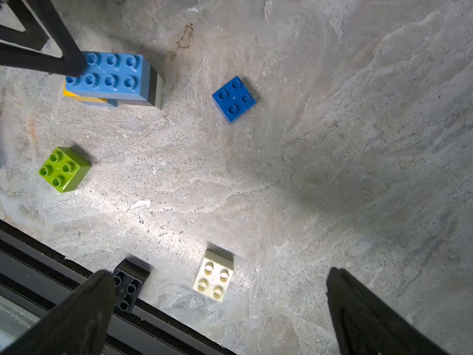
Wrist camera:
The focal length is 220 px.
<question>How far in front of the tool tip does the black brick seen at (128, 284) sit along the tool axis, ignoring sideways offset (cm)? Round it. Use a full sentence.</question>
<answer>Measured along the approach axis, the fingertips are short of the black brick seen at (128, 284) by 8 centimeters.</answer>
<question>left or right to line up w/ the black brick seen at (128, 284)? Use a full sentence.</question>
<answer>To center on the black brick seen at (128, 284), the arm must translate left.</answer>
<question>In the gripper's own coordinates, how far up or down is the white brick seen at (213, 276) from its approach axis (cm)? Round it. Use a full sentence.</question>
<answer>The up/down offset of the white brick seen at (213, 276) from the tool axis, in the end effector's frame, is 11 centimeters down.</answer>
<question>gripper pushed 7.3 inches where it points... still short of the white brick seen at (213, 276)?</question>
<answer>No.</answer>
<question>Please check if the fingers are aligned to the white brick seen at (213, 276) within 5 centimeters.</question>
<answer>No.</answer>
